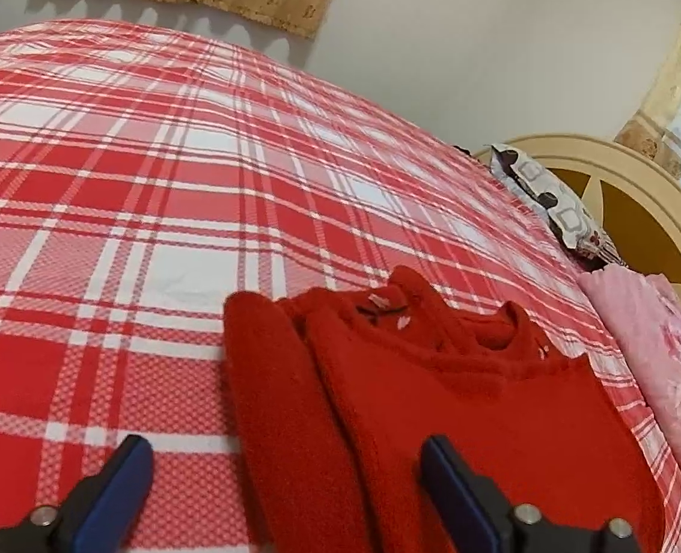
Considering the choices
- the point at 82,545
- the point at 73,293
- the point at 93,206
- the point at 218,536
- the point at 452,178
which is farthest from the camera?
the point at 452,178

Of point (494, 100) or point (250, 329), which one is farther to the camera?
point (494, 100)

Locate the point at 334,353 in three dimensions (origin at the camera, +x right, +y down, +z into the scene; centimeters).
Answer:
(-0.2, 2.7, 12.7)

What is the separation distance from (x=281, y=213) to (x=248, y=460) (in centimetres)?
17.7

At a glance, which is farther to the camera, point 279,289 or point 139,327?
point 279,289

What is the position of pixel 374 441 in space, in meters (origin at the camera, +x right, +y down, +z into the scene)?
(0.011, 0.048, 0.100)

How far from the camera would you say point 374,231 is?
0.997ft

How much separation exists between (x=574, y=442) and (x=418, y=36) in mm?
2125

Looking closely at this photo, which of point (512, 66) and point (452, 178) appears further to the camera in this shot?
point (512, 66)

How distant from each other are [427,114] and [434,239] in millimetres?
2002

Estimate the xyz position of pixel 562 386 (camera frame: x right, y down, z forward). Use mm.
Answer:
(200, 86, 271)

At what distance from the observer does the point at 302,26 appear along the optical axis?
1.54 m

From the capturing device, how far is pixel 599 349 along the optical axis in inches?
19.72

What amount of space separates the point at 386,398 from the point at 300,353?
0.127 ft

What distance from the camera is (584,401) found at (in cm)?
28.0

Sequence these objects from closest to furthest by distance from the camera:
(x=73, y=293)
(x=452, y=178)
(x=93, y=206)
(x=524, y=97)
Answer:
(x=73, y=293)
(x=93, y=206)
(x=452, y=178)
(x=524, y=97)

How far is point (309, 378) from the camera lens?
11.4 cm

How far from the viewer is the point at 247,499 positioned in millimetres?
103

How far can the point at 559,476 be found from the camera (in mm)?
181

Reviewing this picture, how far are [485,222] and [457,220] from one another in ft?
0.43

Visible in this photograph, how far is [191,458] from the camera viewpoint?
104 mm

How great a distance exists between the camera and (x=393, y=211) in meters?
0.36

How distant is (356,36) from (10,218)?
79.68 inches
